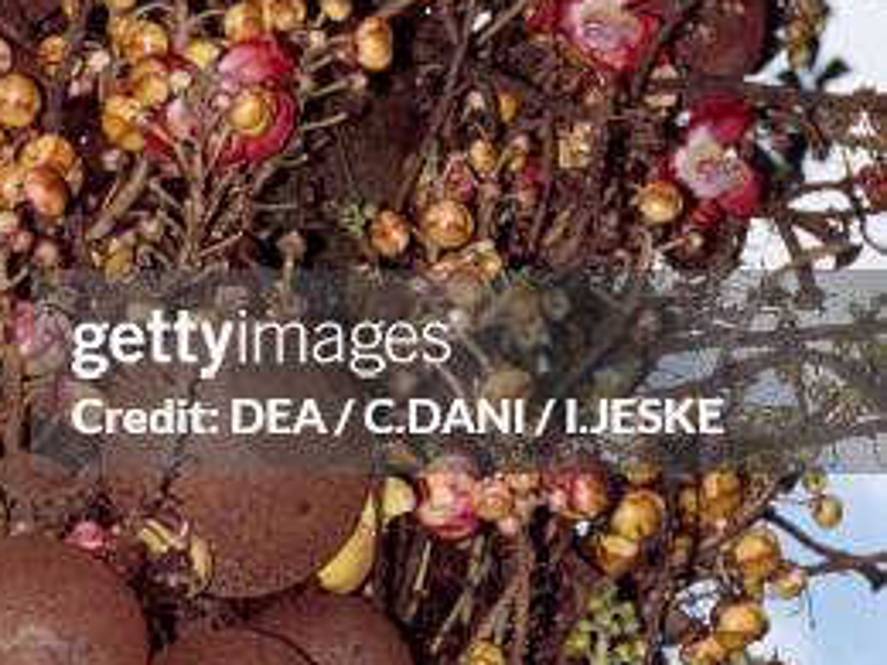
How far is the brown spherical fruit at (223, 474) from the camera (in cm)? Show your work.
Edge pixels: (103, 472), (374, 472)
Actual size ~ 15.4 cm
Apparent size = 374 - 103 = 271 px
Focal length ~ 2470 px
Distance from the camera = focal length * actual size / apparent size = 2470 * 15.4 / 271 = 140.4 cm
